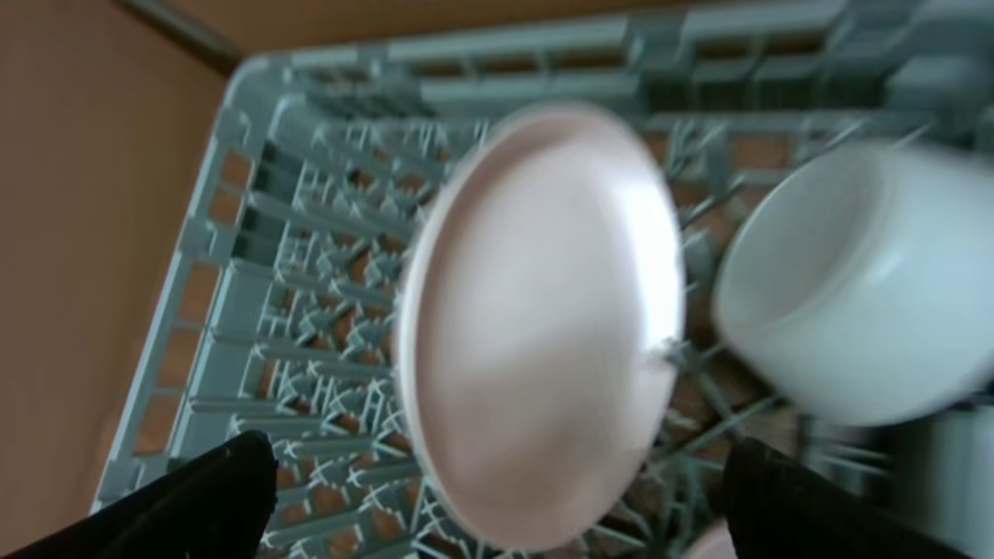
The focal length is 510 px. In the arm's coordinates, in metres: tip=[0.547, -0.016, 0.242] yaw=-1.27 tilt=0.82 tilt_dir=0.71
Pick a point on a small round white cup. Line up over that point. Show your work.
Small round white cup: pixel (854, 292)
Where the gripper would land: (641, 438)
Offset right in the image ≈ 0.088 m
Offset up in the image ≈ 0.051 m
Image right, in the arm's axes = (cos(yaw), sin(yaw)) = (cos(-1.27), sin(-1.27)) = (0.296, -0.955)
Image up, in the arm's axes = (-sin(yaw), cos(yaw)) = (0.955, 0.296)
Move = offset right × image right + offset up × image up = 0.088 × (0.296, -0.955) + 0.051 × (0.955, 0.296) = (0.075, -0.069) m
Target = tip + move = (0.547, -0.016) + (0.075, -0.069) = (0.622, -0.085) m
Distance to move = √(0.075² + (-0.069)²) = 0.102 m
Lined up already (within 0.02 m)? 0.102 ≥ 0.02, so no
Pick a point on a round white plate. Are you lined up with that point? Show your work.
Round white plate: pixel (539, 320)
Where the gripper would land: (641, 438)
Offset right in the image ≈ -0.037 m
Offset up in the image ≈ 0.056 m
Image right, in the arm's axes = (cos(yaw), sin(yaw)) = (cos(-1.27), sin(-1.27)) = (0.296, -0.955)
Image up, in the arm's axes = (-sin(yaw), cos(yaw)) = (0.955, 0.296)
Move = offset right × image right + offset up × image up = -0.037 × (0.296, -0.955) + 0.056 × (0.955, 0.296) = (0.043, 0.052) m
Target = tip + move = (0.547, -0.016) + (0.043, 0.052) = (0.590, 0.036) m
Distance to move = √(0.043² + 0.052²) = 0.067 m
Lined up (within 0.02 m)? 0.067 ≥ 0.02, so no
